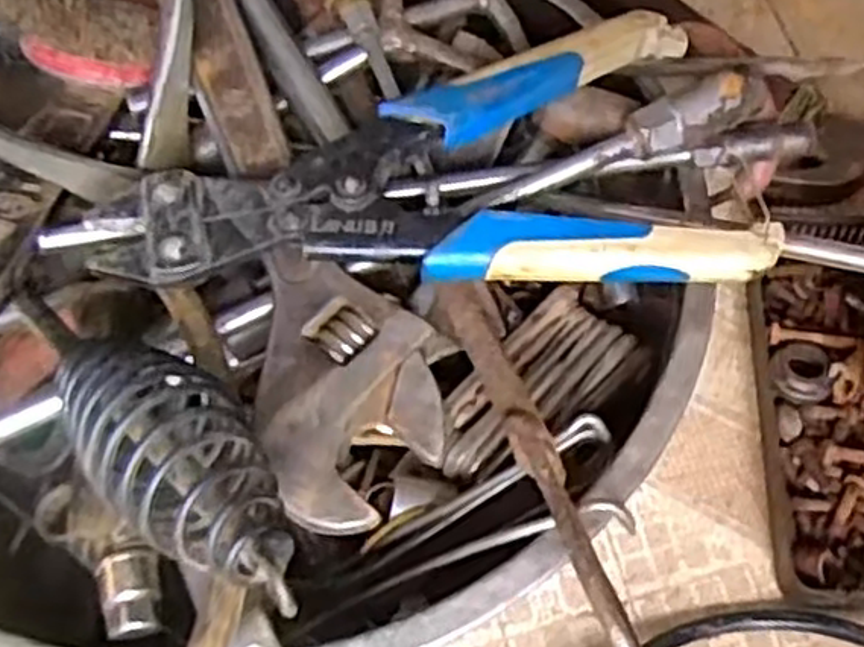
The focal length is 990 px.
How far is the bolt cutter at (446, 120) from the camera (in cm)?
33.0
